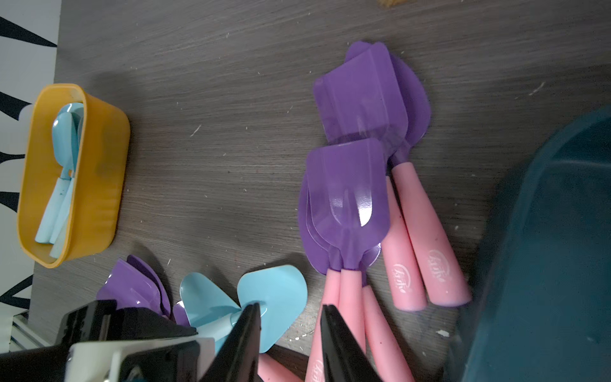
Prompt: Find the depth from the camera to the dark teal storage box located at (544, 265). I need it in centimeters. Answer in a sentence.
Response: In camera coordinates, the dark teal storage box located at (544, 265) has a depth of 15.2 cm.

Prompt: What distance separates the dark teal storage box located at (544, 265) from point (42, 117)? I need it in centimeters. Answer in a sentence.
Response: The actual distance between the dark teal storage box located at (544, 265) and point (42, 117) is close to 63.7 cm.

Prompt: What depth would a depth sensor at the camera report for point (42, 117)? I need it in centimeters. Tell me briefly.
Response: Point (42, 117) lies at roughly 34.5 cm from the camera.

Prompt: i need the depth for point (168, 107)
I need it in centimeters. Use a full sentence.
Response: The distance from the camera to point (168, 107) comes out to 31.9 cm.

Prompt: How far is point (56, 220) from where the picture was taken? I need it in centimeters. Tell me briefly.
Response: The depth of point (56, 220) is 34.2 cm.

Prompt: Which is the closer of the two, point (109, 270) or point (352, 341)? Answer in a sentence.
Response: Of point (109, 270) and point (352, 341), the lower depth value goes to point (352, 341).

